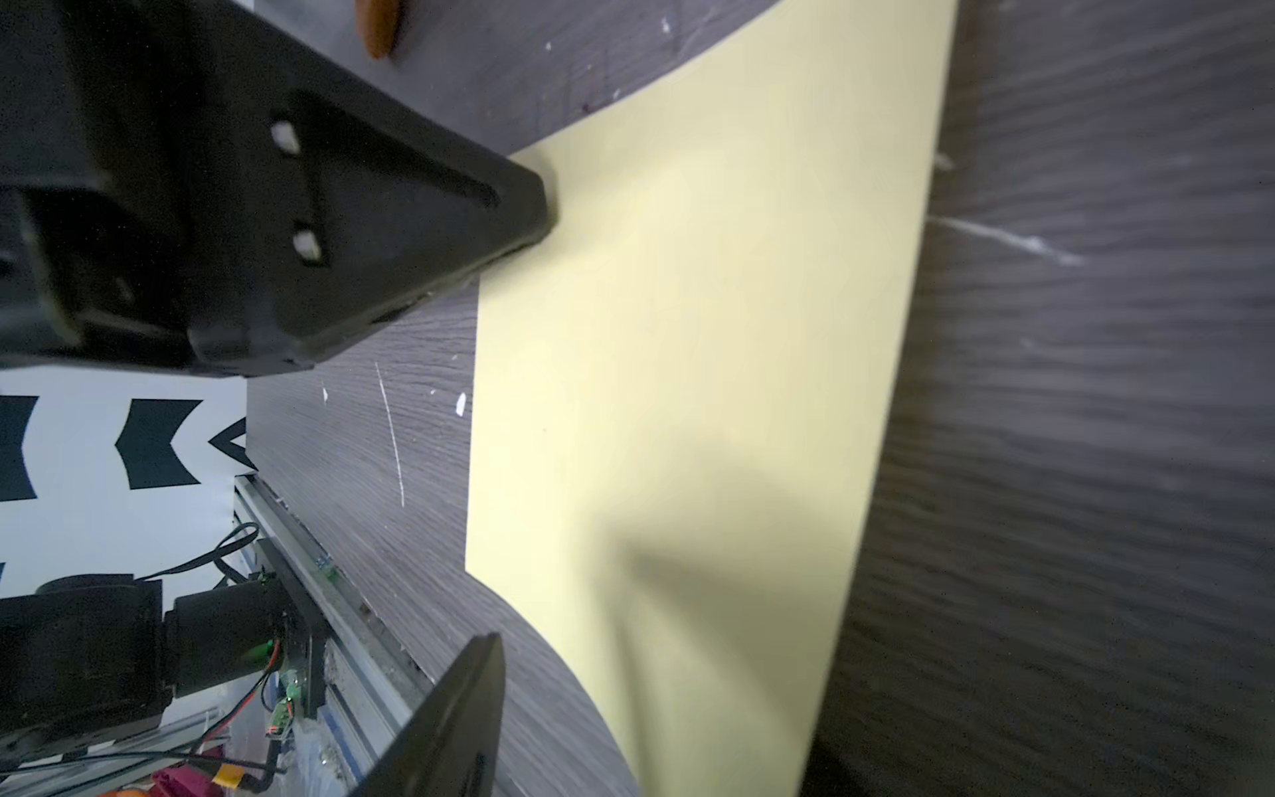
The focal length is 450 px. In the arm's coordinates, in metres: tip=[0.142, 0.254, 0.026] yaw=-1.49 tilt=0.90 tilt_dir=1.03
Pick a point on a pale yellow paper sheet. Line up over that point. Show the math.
Pale yellow paper sheet: pixel (688, 336)
Where the gripper would land: (620, 655)
Offset right in the picture ≈ 0.012 m
Offset up in the picture ≈ 0.063 m
Picture right, in the arm's axes = (cos(yaw), sin(yaw)) = (cos(-1.49), sin(-1.49)) = (0.081, -0.997)
Picture up, in the arm's axes = (-sin(yaw), cos(yaw)) = (0.997, 0.081)
Move = offset right × picture right + offset up × picture up = 0.012 × (0.081, -0.997) + 0.063 × (0.997, 0.081) = (0.064, -0.007) m
New position = tip + move = (0.142, 0.254) + (0.064, -0.007) = (0.206, 0.247) m
Length of the move = √(0.064² + (-0.007)²) = 0.064 m
Lined up before moving (within 0.02 m)? 0.064 ≥ 0.02, so no
